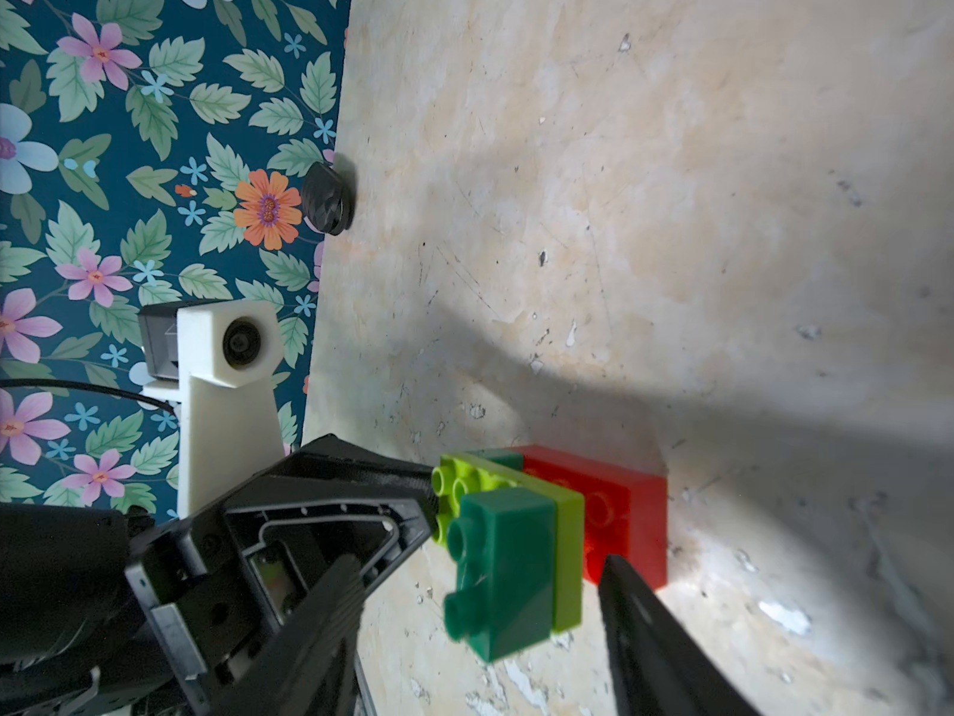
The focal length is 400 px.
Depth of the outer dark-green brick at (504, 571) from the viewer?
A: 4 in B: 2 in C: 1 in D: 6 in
A
